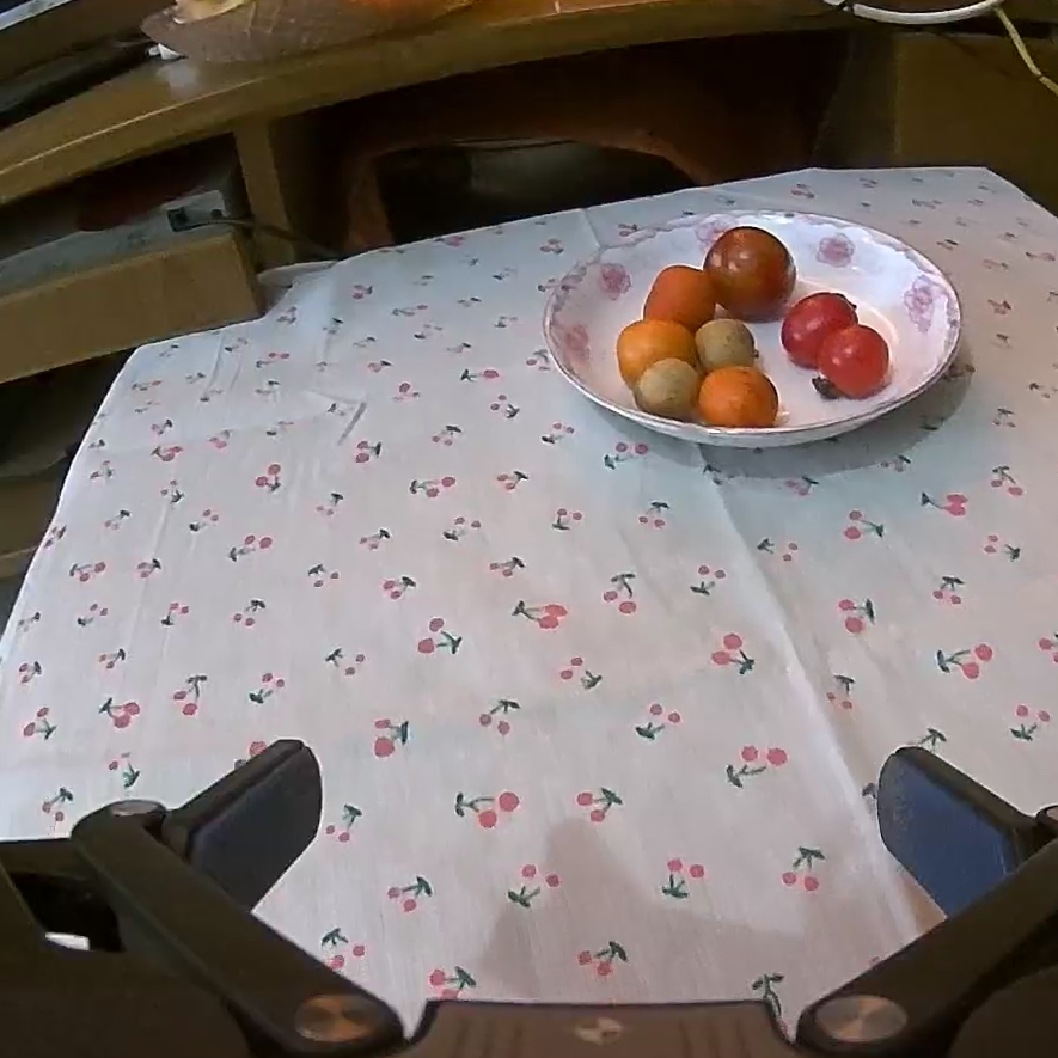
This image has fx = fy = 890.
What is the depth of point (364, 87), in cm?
44.9
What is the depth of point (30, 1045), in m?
0.046
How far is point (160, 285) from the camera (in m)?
0.459
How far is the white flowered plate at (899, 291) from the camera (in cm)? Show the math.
True size ≈ 17.8 cm
Edges: (544, 328), (959, 328)
Size in pixels = 959 - 544 = 415 px
Distance = focal length * true size / size in pixels = 890 * 17.8 / 415 = 38.2 cm
